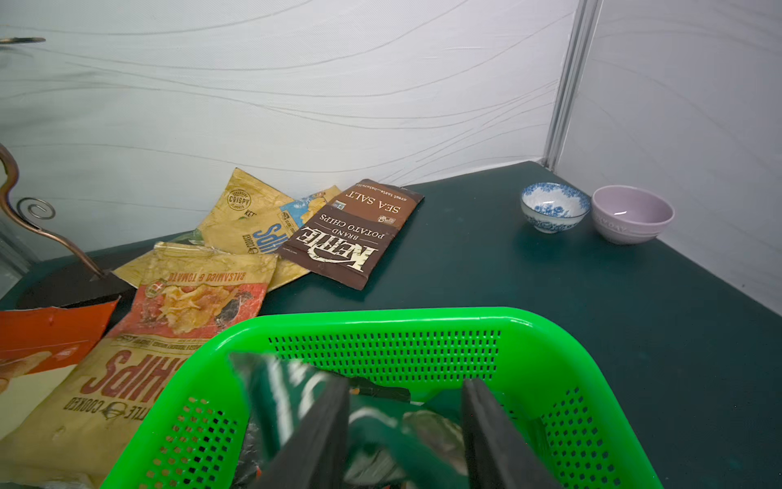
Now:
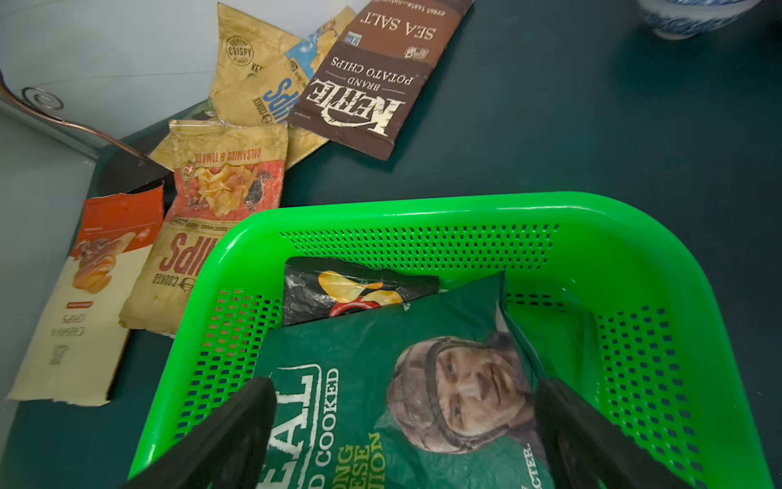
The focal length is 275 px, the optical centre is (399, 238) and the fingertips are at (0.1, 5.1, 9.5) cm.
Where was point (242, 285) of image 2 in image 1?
[210, 395]
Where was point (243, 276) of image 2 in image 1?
[215, 384]
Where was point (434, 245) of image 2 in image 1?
[401, 353]
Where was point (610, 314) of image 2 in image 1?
[548, 410]
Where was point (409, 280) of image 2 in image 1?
[383, 389]
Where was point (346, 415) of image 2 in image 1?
out of view
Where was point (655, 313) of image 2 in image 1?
[574, 392]
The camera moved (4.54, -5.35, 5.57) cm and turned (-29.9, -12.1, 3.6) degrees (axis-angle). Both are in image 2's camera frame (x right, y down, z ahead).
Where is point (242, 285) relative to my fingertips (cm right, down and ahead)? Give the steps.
In image 1: (210, 395)
Lens distortion: small
With the camera's turn undone = (210, 395) rotated by (29.9, 12.1, -3.6) degrees = (308, 237)
Shift in x = 308 − 242 = 66 px
Pixels from centre = 308 − 399 = -91 px
Depth = (focal length × move right − pixels from centre × move ahead) / shift = (275 × 4.54 − (-91) × 5.57) / 66 = (1248.5 − (-506.87)) / 66 = 1755.37 / 66 = 26.6 cm
Right of the camera ≈ -15.3 cm
Down from the camera ≈ 4.3 cm
Offset = (right, down, depth) − fingertips = (-15.3, 4.3, 26.6) − (0.1, 5.1, 9.5) = (-15.4, -0.8, 17.1) cm
Between the fingers? no
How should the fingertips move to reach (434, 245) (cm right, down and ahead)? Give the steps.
In image 1: (401, 353)
Lens distortion: small, but non-square pixels can throw off triangulation
Depth ≈ 24.7 cm
Right of the camera = (x − centre x) × depth / focal length = (434 − 399) × 24.7 / 275 = 3.1 cm
Down from the camera = (y − centre y) × depth / focal length = (245 − 238) × 24.7 / 275 = 0.6 cm
Offset = (right, down, depth) − fingertips = (3.1, 0.6, 24.7) − (0.1, 5.1, 9.5) = (3.0, -4.5, 15.2) cm
Between the fingers? no
